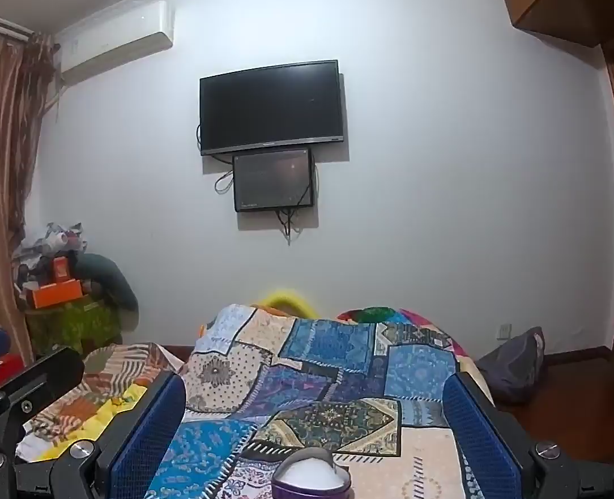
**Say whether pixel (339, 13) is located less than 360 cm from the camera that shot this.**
Yes

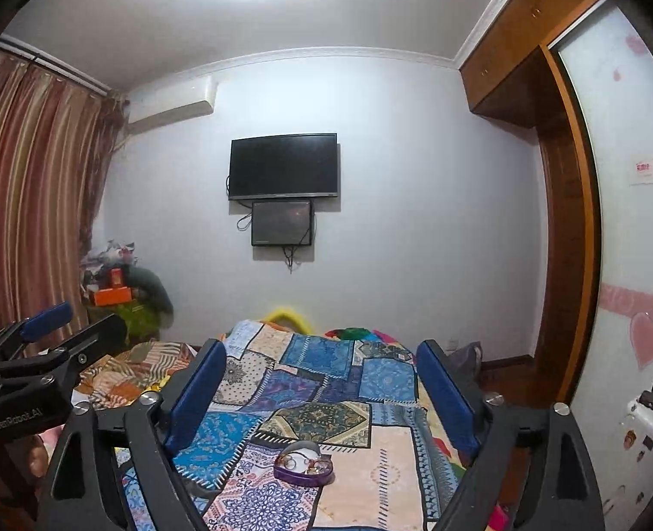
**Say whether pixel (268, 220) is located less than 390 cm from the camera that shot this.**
Yes

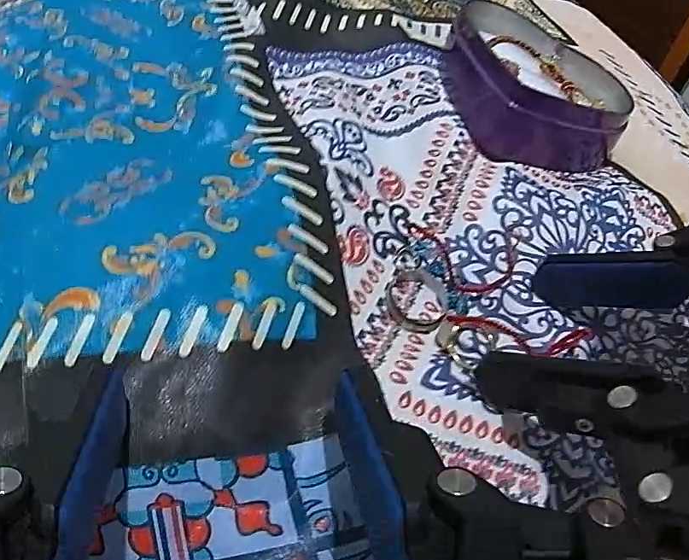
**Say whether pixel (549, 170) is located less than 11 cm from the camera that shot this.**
No

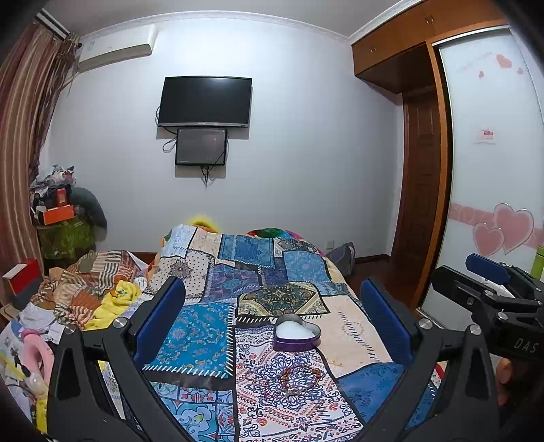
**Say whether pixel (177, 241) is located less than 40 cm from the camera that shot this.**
No

